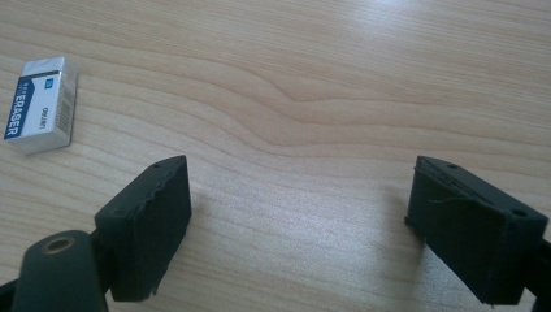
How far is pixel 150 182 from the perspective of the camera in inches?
2.85

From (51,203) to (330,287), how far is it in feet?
0.347

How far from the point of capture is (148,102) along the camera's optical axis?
0.417 feet

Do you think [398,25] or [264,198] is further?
[398,25]

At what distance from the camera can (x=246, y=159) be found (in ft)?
0.372

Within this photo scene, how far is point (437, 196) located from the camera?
0.245 feet

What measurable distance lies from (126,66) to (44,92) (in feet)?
0.118

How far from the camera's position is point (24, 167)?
0.112 metres

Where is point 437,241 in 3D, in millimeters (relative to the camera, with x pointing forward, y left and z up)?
(77, -44, -23)

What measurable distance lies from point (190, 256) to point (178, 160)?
0.114 feet

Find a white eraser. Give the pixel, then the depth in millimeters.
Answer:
(40, 105), 112 millimeters

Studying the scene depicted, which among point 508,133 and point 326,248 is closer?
point 326,248

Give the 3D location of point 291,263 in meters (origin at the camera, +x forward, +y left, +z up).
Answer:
(0.095, -0.006, -0.036)

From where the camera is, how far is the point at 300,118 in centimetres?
12.2

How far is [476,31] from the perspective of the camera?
0.488 feet

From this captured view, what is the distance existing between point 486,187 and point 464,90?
82 millimetres

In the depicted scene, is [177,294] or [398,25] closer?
[177,294]

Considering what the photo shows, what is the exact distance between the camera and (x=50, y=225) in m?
0.101
